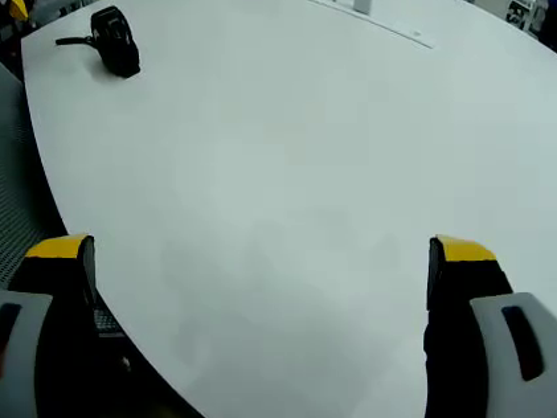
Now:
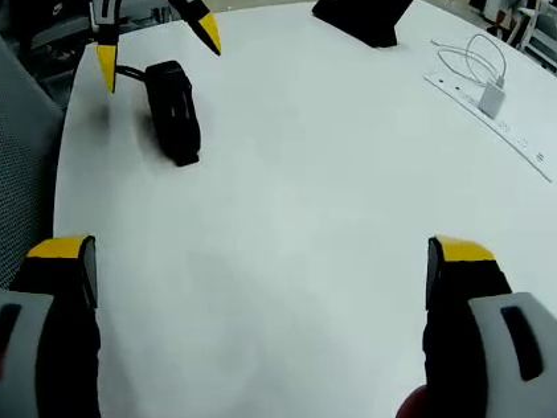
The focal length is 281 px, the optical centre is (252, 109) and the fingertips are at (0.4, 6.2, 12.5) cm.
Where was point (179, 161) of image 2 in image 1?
[125, 75]
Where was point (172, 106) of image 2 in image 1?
[116, 35]
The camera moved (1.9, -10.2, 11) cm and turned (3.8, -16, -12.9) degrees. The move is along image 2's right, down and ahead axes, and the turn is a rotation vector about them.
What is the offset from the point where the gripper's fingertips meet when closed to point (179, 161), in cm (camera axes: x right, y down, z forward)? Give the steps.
Match in image 1: (125, 75)
Lens distortion: too large to triangulate
Depth by eye ~ 28.3 cm
Right of the camera ~ -7.6 cm
Down from the camera ~ 5.4 cm
From the fingertips = (right, down, depth) - fingertips = (-7.6, 5.4, 28.3) - (0.4, 6.2, 12.5) = (-8.0, -0.8, 15.8) cm
Between the fingers? no
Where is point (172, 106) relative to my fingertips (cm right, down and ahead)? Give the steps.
Match in image 1: (116, 35)
Lens distortion: too large to triangulate
Depth by eye ~ 26.7 cm
Right of the camera ~ -7.8 cm
Down from the camera ~ -0.3 cm
From the fingertips = (right, down, depth) - fingertips = (-7.8, -0.3, 26.7) - (0.4, 6.2, 12.5) = (-8.2, -6.5, 14.2) cm
Between the fingers? no
